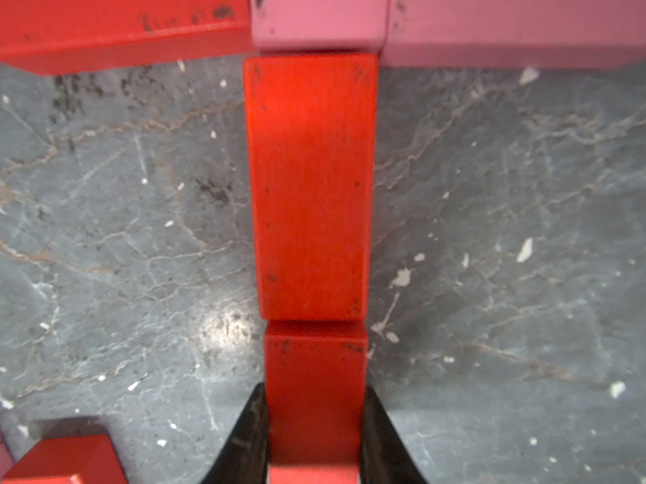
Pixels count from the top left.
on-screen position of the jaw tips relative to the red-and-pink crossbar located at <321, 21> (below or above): Below.
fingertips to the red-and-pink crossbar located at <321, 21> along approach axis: 8 mm.
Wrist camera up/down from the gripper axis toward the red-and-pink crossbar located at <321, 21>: Up.
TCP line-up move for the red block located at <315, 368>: Left: 1 mm, up: 23 mm.
